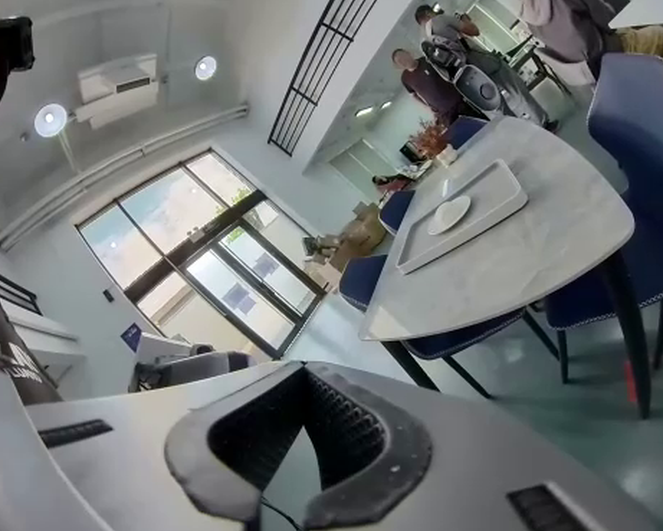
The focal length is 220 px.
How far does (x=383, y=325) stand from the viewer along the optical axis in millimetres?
530

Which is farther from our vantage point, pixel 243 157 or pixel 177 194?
pixel 243 157

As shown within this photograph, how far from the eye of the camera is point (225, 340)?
10.676 feet

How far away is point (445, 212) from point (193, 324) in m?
3.727

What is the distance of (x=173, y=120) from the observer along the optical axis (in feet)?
11.092

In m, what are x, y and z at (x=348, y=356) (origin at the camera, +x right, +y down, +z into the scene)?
(0.208, 1.028, 2.405)

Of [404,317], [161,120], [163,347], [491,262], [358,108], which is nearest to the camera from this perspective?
[163,347]

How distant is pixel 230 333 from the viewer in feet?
10.962

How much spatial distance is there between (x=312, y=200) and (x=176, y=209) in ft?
9.413

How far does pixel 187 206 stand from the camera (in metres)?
3.628

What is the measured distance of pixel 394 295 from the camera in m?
0.599

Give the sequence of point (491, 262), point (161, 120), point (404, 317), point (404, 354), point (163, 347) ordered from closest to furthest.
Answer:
point (163, 347)
point (491, 262)
point (404, 317)
point (404, 354)
point (161, 120)

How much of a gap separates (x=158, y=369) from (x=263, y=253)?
4147 mm

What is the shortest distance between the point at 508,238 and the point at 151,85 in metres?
5.051

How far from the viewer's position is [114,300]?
2293 millimetres

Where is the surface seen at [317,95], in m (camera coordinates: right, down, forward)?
(-0.211, -3.431, 3.727)

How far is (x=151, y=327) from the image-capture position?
2.516 meters

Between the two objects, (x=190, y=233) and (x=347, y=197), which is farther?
(x=347, y=197)

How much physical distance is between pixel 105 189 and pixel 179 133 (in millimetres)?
1866

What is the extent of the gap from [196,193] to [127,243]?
5.515 feet

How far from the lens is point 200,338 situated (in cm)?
306.1

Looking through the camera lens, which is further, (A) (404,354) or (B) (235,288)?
(B) (235,288)

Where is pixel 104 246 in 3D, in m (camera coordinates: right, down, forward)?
(-3.850, -0.281, 2.574)
